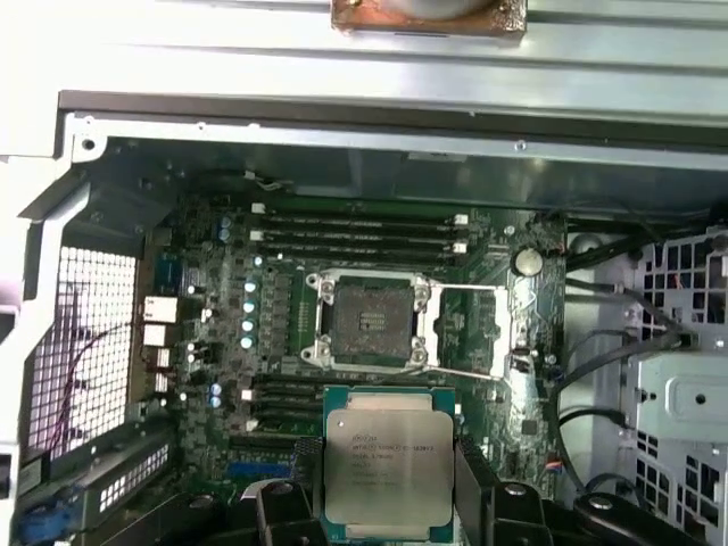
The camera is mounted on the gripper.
how much further is the surface at (204, 65) than the cpu located at (389, 465) from the cam 21.7 centimetres.
Let me know how far beyond the surface at (123, 464) the surface at (479, 420) sits along the viewing direction. 6.9 centimetres.
What's the depth to the surface at (164, 347)? 31.9 centimetres.
Tell me how far into the scene the surface at (700, 106) sits, measured from the camera. 36.2 centimetres.
Please give distance of the cpu located at (389, 465) from the surface at (479, 420). 20.5 centimetres.
What is the distance between the surface at (123, 464) and the surface at (164, 347), measured point to point? 8.1 centimetres.
